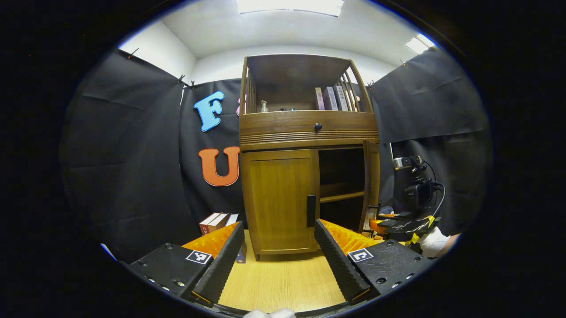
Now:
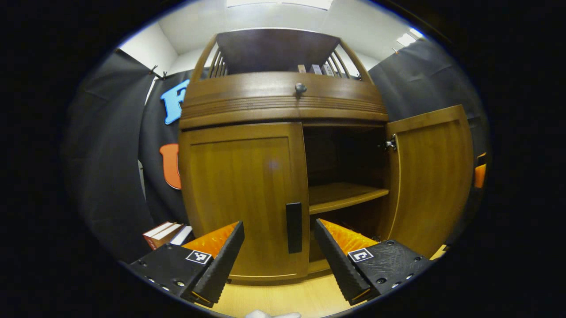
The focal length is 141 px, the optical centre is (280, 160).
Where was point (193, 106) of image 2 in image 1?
[248, 135]
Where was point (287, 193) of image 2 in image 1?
[308, 192]
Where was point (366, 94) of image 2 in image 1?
[364, 123]
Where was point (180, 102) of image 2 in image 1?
[214, 112]
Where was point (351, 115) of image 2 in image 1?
[350, 141]
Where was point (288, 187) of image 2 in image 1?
[308, 187]
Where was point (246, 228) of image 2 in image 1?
[283, 211]
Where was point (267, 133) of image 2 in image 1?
[298, 155]
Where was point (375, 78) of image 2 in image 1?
[383, 90]
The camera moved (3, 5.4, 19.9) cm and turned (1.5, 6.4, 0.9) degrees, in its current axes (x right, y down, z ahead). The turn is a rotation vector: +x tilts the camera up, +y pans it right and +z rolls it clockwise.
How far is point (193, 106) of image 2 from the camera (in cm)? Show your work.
In image 1: (248, 135)
Lens distortion: too large to triangulate
Estimated depth ≈ 24.9 cm
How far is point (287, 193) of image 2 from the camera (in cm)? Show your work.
In image 1: (308, 192)
Lens distortion: small
Corrected for the turn = (308, 192) rotated by (-1.5, -6.4, -0.9) degrees = (293, 195)
Disparity in x = 293 − 287 = 6 px, too small to triangulate
Estimated depth ≈ 26.6 cm
